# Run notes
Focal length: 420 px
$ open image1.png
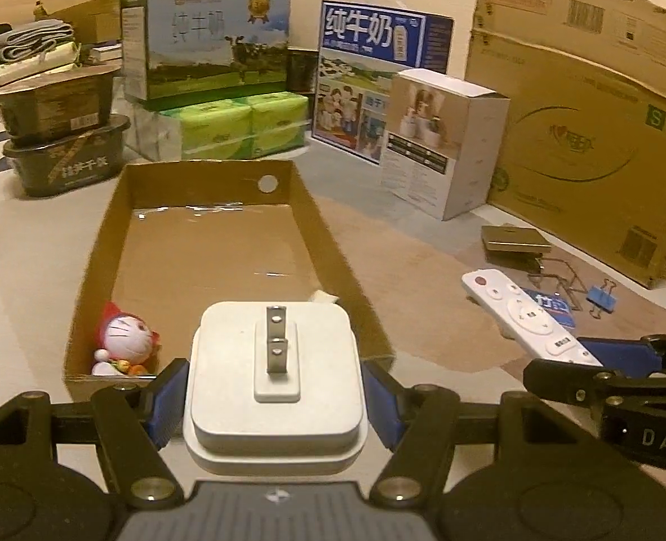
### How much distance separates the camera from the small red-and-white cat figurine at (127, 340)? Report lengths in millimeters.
272 millimeters

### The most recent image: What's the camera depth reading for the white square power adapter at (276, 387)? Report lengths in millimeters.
123 millimeters

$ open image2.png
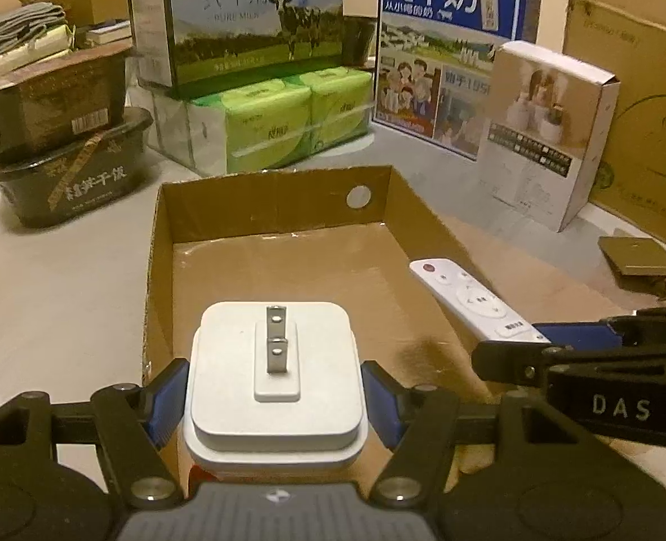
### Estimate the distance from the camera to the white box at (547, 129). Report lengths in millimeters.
403 millimeters

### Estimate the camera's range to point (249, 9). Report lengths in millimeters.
422 millimeters

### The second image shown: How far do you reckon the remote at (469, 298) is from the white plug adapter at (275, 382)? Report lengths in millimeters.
127 millimeters

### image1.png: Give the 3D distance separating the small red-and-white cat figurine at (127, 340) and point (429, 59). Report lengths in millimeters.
591 millimeters

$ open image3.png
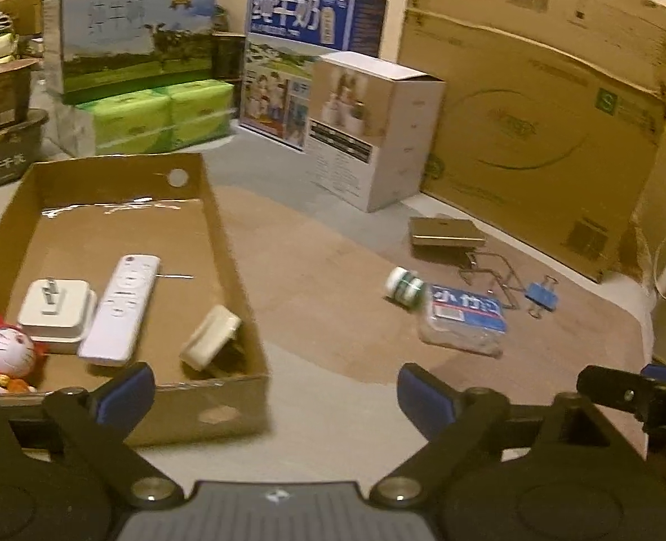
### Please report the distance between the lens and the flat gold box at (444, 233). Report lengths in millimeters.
491 millimeters

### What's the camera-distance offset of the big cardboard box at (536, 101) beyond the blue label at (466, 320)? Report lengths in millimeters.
113 millimeters

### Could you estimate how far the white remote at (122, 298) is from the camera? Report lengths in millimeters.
326 millimeters

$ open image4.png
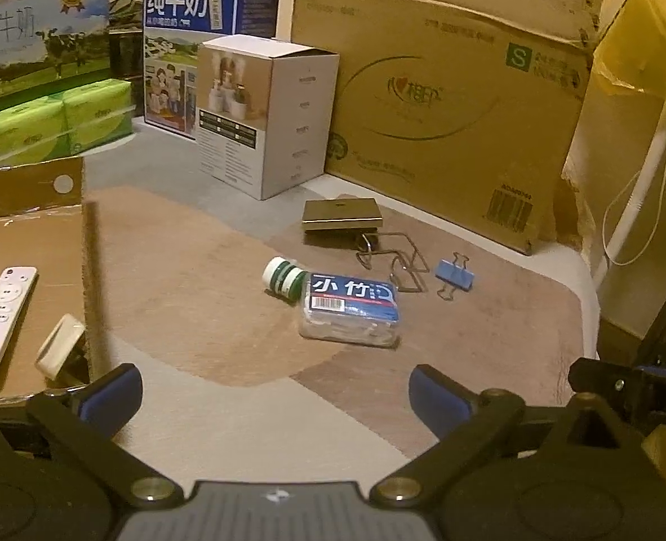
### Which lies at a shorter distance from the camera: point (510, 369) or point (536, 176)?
point (510, 369)

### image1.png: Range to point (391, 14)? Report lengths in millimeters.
587 millimeters

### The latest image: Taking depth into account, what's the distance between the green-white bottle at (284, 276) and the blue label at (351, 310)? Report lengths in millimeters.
70 millimeters

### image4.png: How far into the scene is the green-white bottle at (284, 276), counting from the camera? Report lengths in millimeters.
370 millimeters

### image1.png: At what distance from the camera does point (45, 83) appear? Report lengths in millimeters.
432 millimeters

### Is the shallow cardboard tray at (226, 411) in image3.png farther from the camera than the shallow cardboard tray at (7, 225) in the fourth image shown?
no

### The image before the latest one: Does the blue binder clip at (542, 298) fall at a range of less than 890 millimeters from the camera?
yes

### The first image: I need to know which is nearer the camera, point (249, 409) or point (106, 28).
point (249, 409)

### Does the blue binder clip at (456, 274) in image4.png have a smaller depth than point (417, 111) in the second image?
yes

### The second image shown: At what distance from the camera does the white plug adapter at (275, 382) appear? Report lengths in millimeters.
125 millimeters

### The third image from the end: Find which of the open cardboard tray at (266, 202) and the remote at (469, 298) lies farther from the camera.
the open cardboard tray

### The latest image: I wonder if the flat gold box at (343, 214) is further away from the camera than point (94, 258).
yes

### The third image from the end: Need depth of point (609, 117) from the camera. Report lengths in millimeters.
418 millimeters

